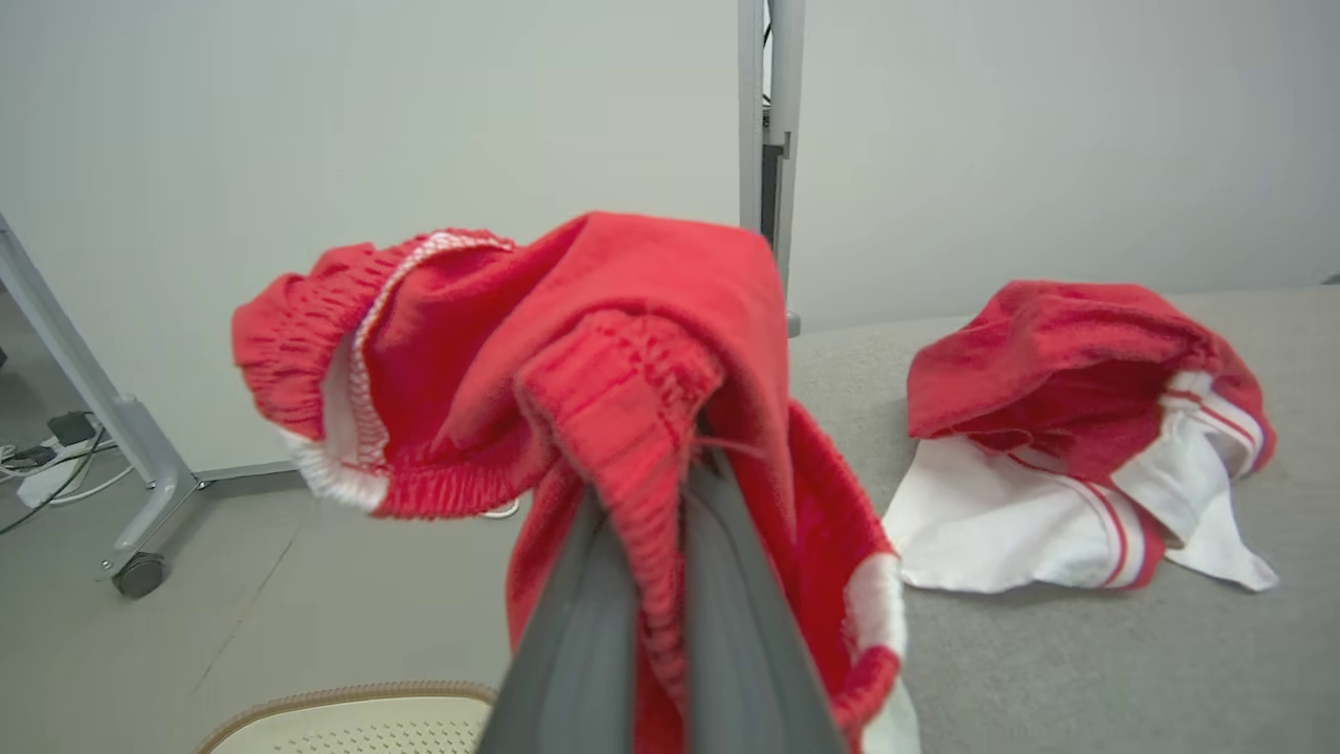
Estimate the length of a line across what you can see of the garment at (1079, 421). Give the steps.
Real size ≈ 13.8 cm
Opposite edges: (1079, 284), (1081, 585)
Apparent size = √((1081 − 1079)² + (585 − 284)²) = 301 px
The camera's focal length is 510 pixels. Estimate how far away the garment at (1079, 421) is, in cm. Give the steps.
Depth = focal length × real size ÷ apparent size = 510 × 13.8 ÷ 301 = 23.4 cm
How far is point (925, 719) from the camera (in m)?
0.21
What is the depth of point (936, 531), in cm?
27.3
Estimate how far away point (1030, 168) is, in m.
0.70
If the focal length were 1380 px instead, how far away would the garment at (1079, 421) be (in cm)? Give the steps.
Depth = focal length × real size ÷ apparent size = 1380 × 13.8 ÷ 301 = 63.3 cm
